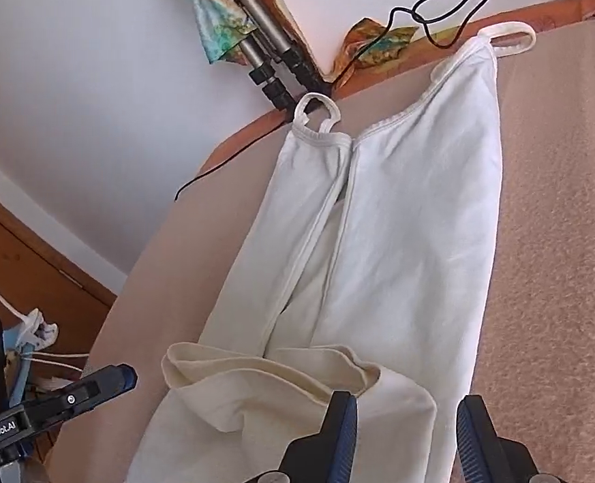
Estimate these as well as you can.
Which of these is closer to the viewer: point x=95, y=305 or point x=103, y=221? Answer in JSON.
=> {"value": "point x=103, y=221"}
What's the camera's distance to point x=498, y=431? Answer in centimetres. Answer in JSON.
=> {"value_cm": 11.6}
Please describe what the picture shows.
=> A white fabric item with loops at its top corners and a folded lower part lies on a pinkish-brown surface, with black gripper fingers in the foreground and a black cable and colourful fabric near the wall behind it.
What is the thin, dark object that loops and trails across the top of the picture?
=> A black cable
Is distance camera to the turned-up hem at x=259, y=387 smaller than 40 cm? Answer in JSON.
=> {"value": true}
